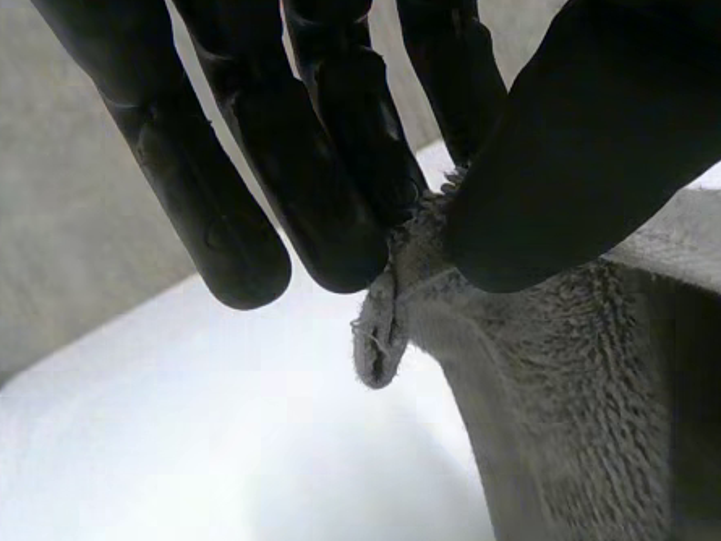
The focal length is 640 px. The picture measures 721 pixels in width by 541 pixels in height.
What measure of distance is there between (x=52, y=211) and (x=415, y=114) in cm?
40.6

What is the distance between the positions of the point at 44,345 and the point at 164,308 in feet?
0.49

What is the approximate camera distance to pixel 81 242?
696mm

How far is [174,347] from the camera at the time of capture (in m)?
0.57

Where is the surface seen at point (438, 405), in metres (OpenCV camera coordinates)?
(0.041, 0.072, 0.332)

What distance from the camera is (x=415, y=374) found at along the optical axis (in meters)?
0.36

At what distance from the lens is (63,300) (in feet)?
2.32

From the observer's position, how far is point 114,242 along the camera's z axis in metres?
0.70

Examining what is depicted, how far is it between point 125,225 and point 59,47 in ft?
0.59

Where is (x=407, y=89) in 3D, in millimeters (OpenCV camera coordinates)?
(56, -210, 747)

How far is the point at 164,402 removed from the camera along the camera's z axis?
0.49 metres

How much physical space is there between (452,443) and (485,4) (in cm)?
60.2

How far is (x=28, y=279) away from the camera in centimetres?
69.2

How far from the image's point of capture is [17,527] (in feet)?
1.40

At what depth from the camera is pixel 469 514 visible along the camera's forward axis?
10.18 inches

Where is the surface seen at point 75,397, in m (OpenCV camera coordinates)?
(-0.250, 0.113, 0.577)
